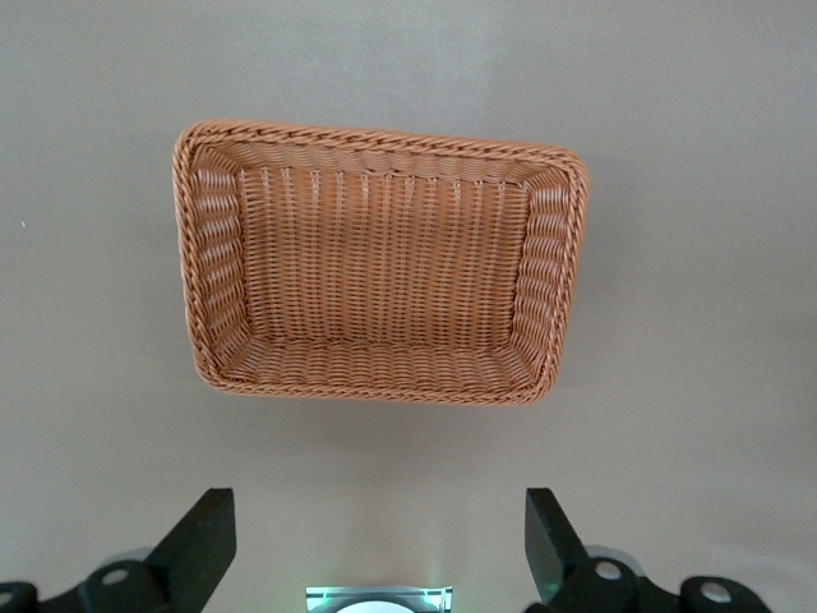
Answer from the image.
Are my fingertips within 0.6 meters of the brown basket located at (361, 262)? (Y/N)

Y

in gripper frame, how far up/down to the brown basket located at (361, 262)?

up 0.082 meters

